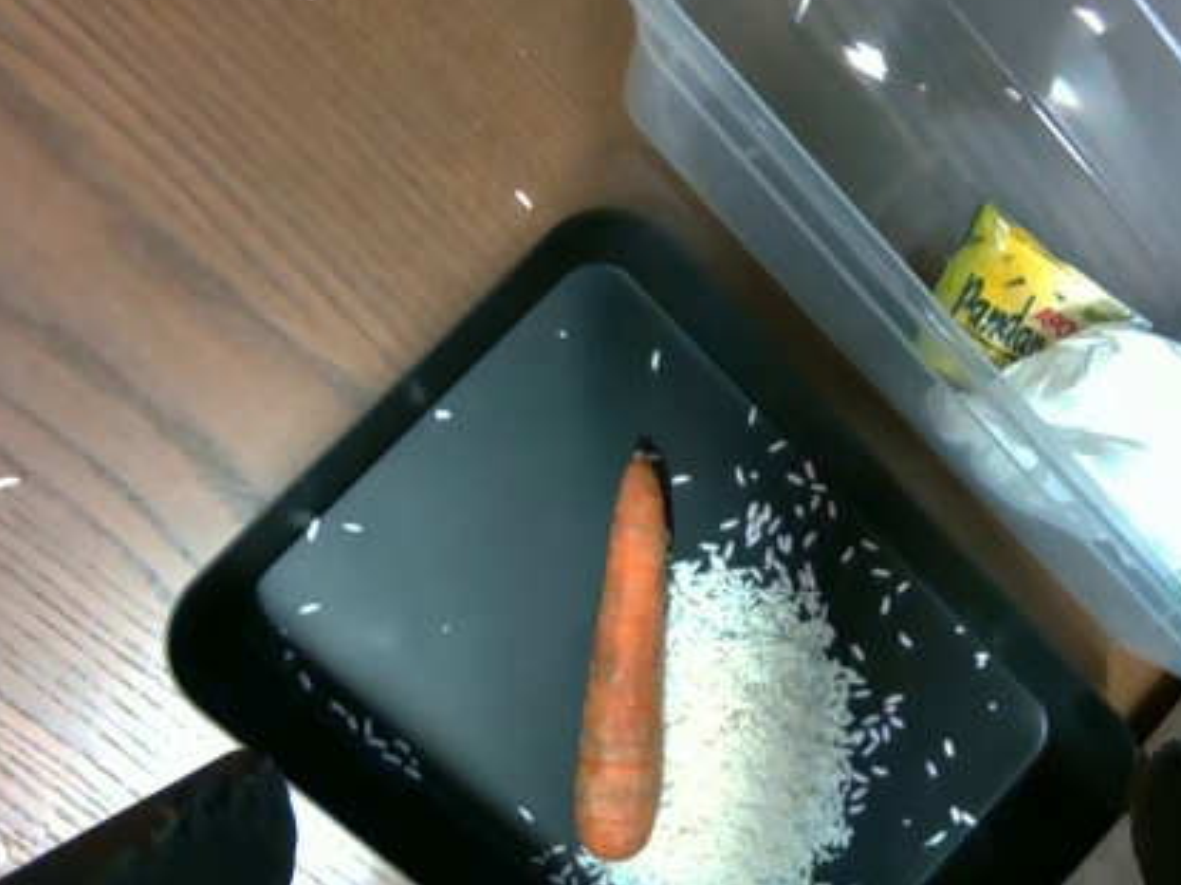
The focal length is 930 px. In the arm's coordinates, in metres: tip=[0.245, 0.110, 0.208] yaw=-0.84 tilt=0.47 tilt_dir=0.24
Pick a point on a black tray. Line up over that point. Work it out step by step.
Black tray: at (377, 647)
Spot straight below the gripper: (548, 537)
Error right in the picture ≈ -0.055 m
Error up in the picture ≈ -0.034 m
Picture right, in the arm's axes = (cos(yaw), sin(yaw)) = (cos(-0.84), sin(-0.84)) = (0.667, -0.745)
Picture up, in the arm's axes = (-sin(yaw), cos(yaw)) = (0.745, 0.667)
Move = error right × picture right + error up × picture up = -0.055 × (0.667, -0.745) + (-0.034) × (0.745, 0.667) = (-0.062, 0.018) m
Goal = tip + move = (0.245, 0.110) + (-0.062, 0.018) = (0.183, 0.128) m
Length of the move = √((-0.062)² + 0.018²) = 0.065 m
Lined up before the move (within 0.02 m)? 0.065 ≥ 0.02, so no
